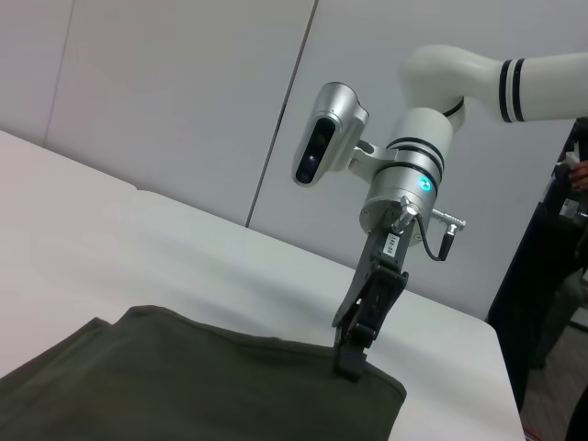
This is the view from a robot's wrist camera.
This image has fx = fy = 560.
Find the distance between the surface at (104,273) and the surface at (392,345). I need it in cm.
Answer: 32 centimeters
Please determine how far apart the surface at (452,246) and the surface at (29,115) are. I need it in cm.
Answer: 70 centimeters
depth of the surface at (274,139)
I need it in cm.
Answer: 83 centimeters
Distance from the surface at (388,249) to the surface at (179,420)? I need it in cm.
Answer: 20 centimeters
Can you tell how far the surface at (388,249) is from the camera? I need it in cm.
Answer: 44 centimeters
